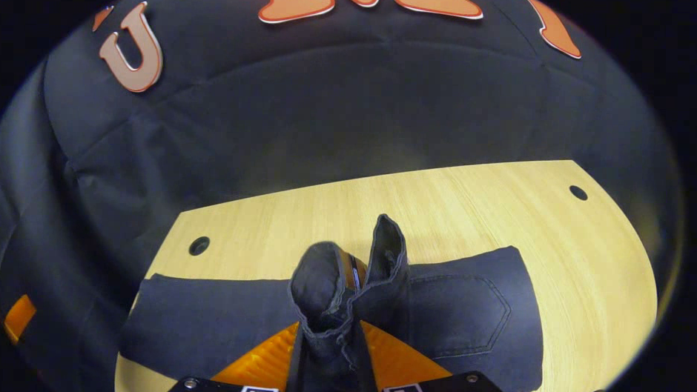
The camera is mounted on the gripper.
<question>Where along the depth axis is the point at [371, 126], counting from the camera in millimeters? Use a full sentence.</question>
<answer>In this image, the depth of the point at [371, 126] is roughly 428 mm.</answer>
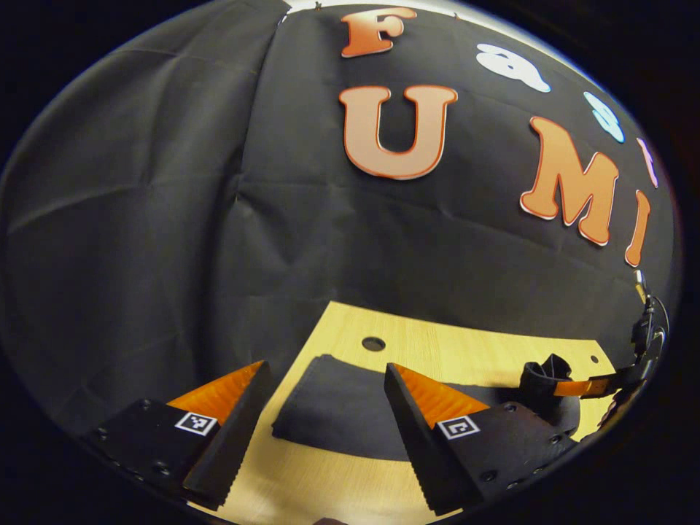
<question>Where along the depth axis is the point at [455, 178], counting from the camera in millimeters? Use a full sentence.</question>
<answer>In this image, the depth of the point at [455, 178] is roughly 522 mm.</answer>
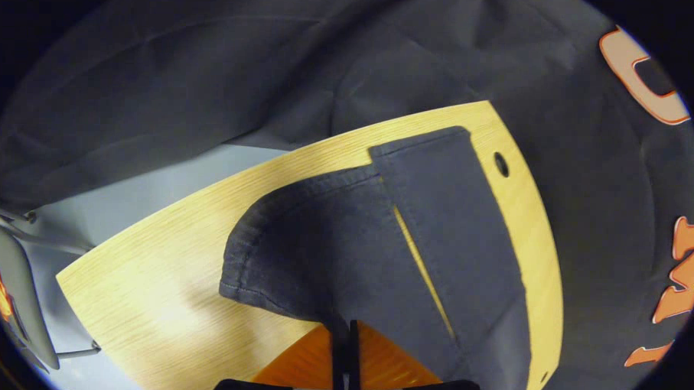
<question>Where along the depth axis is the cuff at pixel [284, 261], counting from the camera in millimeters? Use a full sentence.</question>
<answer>In this image, the depth of the cuff at pixel [284, 261] is roughly 188 mm.</answer>
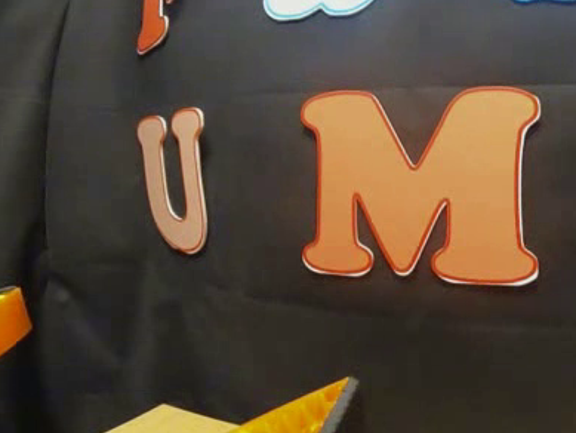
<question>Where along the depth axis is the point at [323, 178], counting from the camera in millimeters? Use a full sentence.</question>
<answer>In this image, the depth of the point at [323, 178] is roughly 720 mm.</answer>
